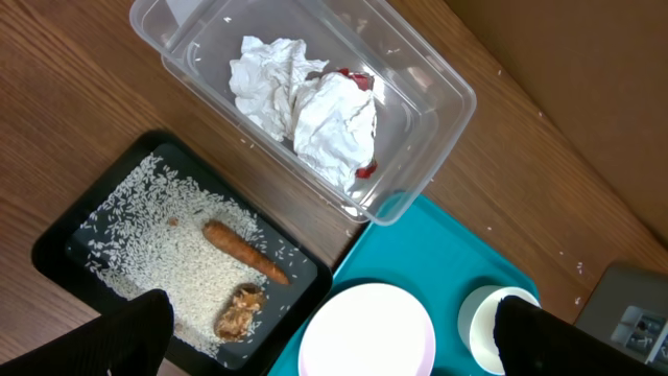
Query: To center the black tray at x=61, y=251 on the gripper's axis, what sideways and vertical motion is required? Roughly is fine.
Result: 30 centimeters left and 15 centimeters down
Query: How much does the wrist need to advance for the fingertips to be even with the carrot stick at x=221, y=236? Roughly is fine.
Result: 25 centimeters
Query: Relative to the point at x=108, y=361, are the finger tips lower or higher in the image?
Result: Higher
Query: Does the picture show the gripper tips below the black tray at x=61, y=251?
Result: Yes
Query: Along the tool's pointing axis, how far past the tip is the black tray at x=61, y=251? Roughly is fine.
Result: 23 centimeters
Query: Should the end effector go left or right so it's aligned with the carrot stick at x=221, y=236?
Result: Left
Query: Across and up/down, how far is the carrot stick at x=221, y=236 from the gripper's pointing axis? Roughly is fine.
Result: 13 centimeters left and 14 centimeters down
